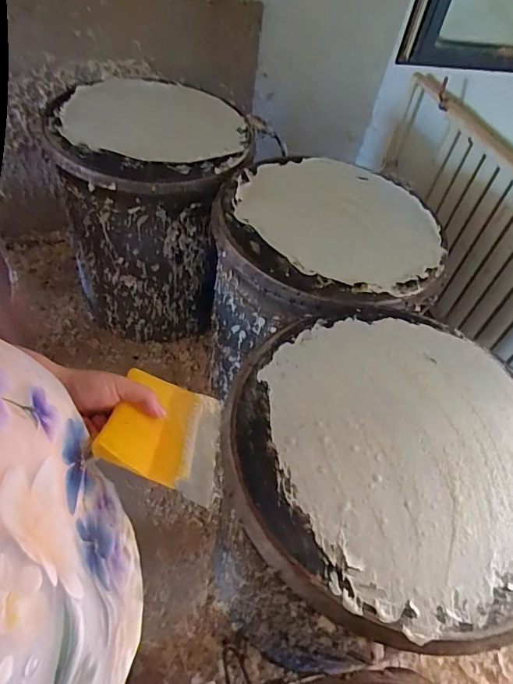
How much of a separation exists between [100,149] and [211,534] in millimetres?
1073

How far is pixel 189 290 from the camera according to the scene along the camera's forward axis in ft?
4.991

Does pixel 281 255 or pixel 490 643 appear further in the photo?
pixel 281 255

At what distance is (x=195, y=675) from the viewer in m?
1.109

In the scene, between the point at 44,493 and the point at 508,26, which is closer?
the point at 44,493

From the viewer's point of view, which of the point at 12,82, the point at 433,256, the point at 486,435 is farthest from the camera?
the point at 12,82

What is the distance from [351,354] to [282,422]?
198 millimetres

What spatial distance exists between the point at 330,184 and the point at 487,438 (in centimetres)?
74.3

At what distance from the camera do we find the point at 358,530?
0.668 m

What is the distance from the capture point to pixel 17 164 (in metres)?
1.709

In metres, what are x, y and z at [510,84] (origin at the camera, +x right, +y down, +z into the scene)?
(0.677, -0.687, 1.249)

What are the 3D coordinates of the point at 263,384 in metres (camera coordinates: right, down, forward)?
(0.013, 0.073, 0.803)

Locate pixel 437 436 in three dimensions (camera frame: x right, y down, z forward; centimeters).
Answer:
(29.8, 15.6, 76.9)

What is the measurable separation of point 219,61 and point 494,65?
0.837 m

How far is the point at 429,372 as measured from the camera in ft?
2.840

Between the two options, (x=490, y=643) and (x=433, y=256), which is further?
(x=433, y=256)

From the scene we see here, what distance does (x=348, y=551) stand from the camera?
64.9 centimetres

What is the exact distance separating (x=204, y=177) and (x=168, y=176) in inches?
3.62

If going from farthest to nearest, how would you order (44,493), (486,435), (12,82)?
(12,82), (486,435), (44,493)

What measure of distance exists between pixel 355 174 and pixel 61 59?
0.992m

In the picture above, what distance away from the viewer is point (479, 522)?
0.694 meters

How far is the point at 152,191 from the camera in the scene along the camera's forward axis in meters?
1.146

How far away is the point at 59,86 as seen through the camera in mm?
1494
